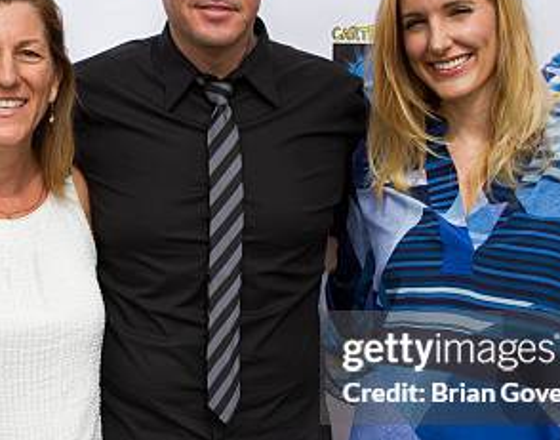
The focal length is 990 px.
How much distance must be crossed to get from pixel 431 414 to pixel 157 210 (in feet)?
1.65

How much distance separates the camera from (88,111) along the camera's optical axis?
61.2 inches

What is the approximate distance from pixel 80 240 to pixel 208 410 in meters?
0.32

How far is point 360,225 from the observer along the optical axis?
157 centimetres

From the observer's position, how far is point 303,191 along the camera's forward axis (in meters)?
1.55

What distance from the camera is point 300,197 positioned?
1.55 meters

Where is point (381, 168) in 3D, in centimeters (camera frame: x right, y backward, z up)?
(15, -151, 8)

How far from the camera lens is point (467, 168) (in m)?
1.47

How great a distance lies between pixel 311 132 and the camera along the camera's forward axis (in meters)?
1.59

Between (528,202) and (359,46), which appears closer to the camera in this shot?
(528,202)

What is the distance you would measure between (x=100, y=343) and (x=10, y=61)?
0.42 meters

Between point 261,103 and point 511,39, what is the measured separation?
0.39 meters

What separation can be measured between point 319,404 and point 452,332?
12.2 inches

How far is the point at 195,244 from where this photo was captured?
149 centimetres

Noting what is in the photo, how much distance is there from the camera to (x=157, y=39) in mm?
1595

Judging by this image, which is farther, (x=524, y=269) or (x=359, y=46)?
(x=359, y=46)

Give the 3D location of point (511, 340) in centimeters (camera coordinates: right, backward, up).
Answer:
(33, -144, -17)

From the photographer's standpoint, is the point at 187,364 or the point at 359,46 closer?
the point at 187,364

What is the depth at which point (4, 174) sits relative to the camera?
4.61 ft

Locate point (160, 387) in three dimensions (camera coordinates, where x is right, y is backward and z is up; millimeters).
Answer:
(-179, -1478, -252)

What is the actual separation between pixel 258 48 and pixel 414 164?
32cm
